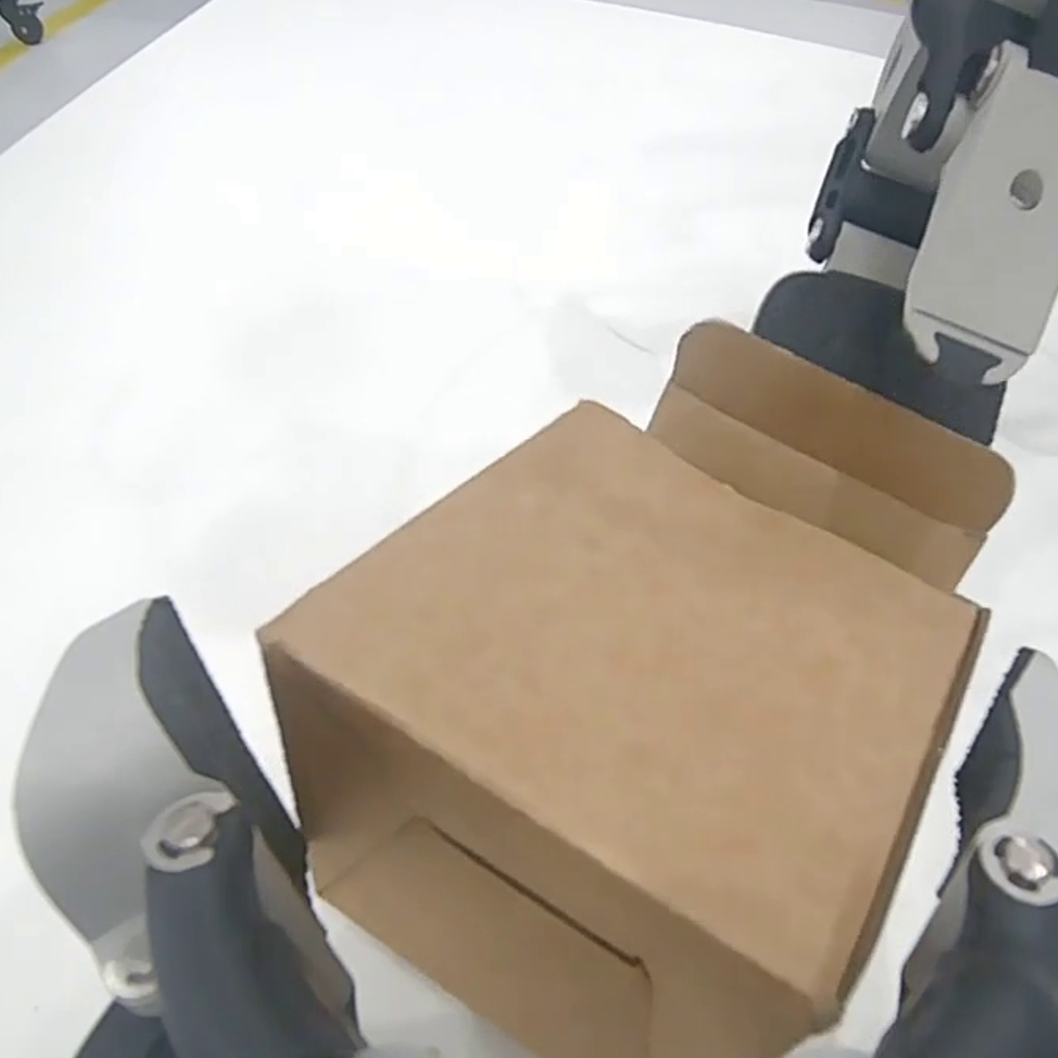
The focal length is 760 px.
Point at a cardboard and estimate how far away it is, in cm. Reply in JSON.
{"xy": [616, 731], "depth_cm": 8.9}
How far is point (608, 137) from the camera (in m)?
0.37
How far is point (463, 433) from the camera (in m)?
0.24
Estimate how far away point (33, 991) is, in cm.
14.6
